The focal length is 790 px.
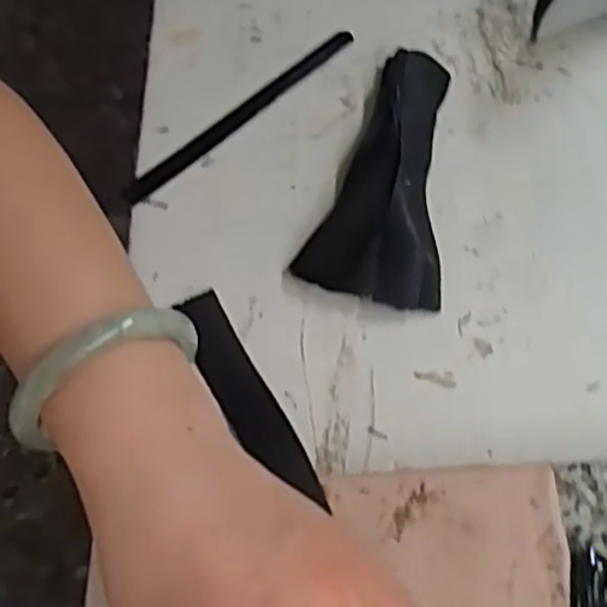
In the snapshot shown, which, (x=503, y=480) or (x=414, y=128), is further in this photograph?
(x=414, y=128)

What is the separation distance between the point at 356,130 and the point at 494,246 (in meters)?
0.114

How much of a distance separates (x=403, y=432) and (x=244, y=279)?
0.111 m

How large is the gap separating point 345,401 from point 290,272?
0.241ft

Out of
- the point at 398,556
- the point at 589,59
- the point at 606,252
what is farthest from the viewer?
the point at 589,59

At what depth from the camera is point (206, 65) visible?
0.487 meters

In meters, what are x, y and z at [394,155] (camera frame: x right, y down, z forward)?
(0.050, -0.080, 0.416)

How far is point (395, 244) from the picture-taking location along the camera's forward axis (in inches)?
15.50

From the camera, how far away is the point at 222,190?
432 millimetres

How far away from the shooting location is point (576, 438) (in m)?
0.350

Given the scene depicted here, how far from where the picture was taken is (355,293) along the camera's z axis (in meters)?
0.390

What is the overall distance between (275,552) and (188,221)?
0.729 feet

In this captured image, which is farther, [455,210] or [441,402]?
[455,210]

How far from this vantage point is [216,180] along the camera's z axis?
1.427 ft

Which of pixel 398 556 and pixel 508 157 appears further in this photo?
pixel 508 157

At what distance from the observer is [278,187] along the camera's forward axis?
43.0 cm

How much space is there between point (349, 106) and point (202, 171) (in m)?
0.096

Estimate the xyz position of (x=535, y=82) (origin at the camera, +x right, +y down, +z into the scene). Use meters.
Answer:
(0.142, -0.135, 0.463)

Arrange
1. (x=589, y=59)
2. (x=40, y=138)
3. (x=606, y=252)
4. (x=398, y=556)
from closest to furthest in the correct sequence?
(x=398, y=556) → (x=40, y=138) → (x=606, y=252) → (x=589, y=59)

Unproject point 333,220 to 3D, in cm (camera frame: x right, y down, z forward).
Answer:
(1.7, -4.3, 40.5)

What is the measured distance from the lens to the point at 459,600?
294 mm

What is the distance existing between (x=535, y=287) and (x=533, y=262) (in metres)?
0.014

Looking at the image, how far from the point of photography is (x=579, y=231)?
0.399 m
